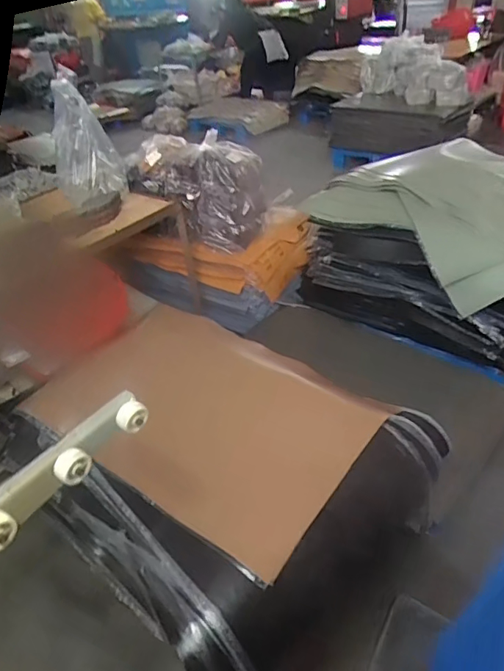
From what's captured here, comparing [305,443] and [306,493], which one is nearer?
[306,493]

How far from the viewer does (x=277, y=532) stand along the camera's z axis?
36.10 inches

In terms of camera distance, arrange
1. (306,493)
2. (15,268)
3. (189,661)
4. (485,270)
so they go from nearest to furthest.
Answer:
1. (189,661)
2. (306,493)
3. (485,270)
4. (15,268)

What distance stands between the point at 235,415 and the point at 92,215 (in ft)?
2.732

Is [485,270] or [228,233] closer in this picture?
[485,270]

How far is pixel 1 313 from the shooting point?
5.474 ft

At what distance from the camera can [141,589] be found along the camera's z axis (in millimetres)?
938

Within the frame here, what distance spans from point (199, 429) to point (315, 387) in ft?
1.038

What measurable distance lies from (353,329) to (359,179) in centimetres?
60.8

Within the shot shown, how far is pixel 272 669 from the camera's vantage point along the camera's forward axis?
98.9 cm

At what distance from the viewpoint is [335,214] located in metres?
1.747

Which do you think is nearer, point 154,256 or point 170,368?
point 170,368

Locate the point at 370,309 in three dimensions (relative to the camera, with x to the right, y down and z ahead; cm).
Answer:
(48.6, -10.7, 199.5)

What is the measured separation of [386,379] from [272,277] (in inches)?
25.88

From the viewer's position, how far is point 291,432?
1.134 meters

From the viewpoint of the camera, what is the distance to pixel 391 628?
1.188m

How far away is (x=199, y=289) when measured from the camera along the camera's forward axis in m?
2.069

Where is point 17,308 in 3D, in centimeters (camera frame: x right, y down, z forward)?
(-80.6, -9.2, 167.4)

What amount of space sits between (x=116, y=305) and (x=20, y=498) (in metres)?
1.188

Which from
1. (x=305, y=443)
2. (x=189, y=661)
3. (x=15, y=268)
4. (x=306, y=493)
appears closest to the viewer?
(x=189, y=661)

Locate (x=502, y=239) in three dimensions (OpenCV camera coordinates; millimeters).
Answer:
(730, -279, 1417)

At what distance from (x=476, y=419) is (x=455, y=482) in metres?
0.225

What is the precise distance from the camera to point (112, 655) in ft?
4.028
